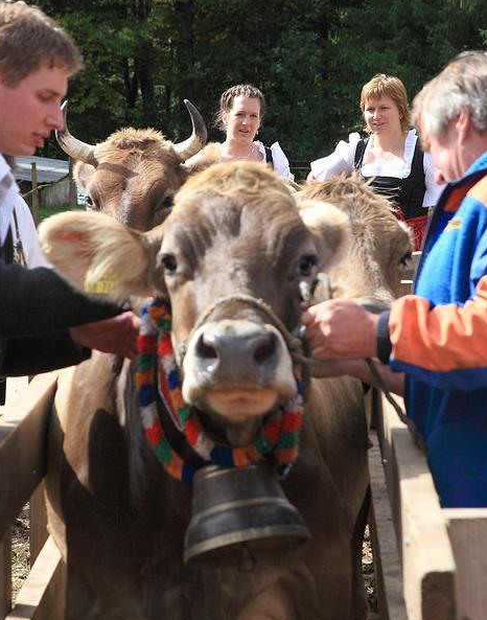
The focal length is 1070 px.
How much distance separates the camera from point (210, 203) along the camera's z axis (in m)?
2.90

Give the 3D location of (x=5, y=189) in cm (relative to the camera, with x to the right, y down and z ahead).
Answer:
(-72, -36, 324)

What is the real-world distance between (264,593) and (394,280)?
6.02 ft

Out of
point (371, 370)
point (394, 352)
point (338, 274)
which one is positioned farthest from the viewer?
point (338, 274)

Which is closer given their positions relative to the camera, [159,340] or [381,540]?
[159,340]

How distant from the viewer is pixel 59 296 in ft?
9.73

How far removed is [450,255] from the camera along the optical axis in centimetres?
290

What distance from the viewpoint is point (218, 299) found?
8.64 ft

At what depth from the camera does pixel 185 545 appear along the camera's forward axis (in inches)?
108

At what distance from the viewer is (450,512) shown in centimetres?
227

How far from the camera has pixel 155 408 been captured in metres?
3.10

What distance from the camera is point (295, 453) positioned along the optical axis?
285 cm

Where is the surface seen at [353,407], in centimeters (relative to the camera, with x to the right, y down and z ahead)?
(44, 38, 422)

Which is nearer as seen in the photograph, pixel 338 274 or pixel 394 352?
pixel 394 352

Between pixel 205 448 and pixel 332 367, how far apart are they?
68 cm

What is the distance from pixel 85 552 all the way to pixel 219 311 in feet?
4.25

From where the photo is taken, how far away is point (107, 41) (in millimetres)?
29642

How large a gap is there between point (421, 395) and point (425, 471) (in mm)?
453

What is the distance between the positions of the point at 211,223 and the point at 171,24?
30.0 meters

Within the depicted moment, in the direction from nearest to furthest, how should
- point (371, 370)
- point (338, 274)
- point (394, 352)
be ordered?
point (394, 352), point (371, 370), point (338, 274)

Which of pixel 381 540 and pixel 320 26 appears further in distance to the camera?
pixel 320 26

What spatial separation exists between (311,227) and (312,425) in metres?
0.76

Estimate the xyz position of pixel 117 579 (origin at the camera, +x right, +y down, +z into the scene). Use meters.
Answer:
(-0.40, 0.86, 3.41)
